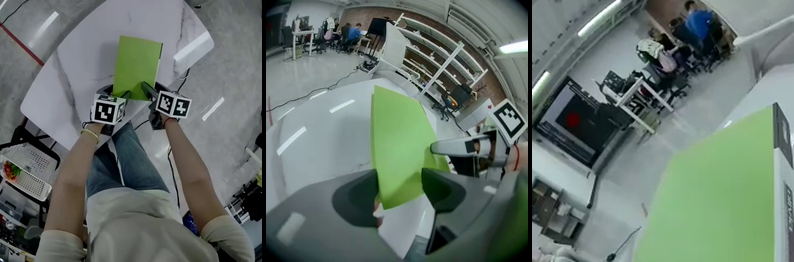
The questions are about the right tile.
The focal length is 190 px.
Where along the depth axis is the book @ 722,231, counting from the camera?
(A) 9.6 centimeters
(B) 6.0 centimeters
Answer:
A
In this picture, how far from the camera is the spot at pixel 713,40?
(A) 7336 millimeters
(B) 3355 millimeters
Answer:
B
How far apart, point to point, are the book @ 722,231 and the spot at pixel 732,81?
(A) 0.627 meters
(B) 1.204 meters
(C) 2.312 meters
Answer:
C
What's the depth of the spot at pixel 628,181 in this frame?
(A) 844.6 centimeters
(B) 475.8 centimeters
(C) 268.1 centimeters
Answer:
C
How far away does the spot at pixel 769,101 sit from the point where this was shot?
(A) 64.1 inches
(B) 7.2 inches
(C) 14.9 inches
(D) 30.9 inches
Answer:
C
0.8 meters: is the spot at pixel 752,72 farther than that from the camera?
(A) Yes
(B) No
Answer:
B
